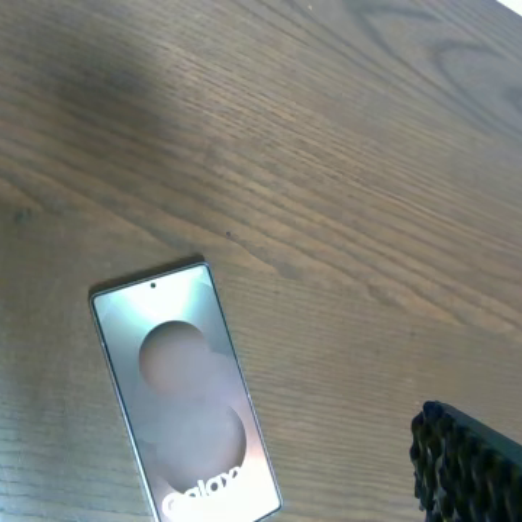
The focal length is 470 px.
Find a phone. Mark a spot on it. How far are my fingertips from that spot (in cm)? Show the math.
Where the fingertips would meet: at (202, 428), depth ≈ 9.5 cm
Phone: at (176, 370), depth ≈ 28.4 cm
Forward = object depth - fingertip depth = 28.4 - 9.5 = 18.9 cm
Right of the fingertips ≈ -1.8 cm
Down from the fingertips ≈ 3.2 cm
Distance = √(forward² + right² + down²) = √(18.9² + (-1.8)² + 3.2²) = 19.3 cm
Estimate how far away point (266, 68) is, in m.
0.357
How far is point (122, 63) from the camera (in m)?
0.311
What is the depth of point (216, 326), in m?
0.298
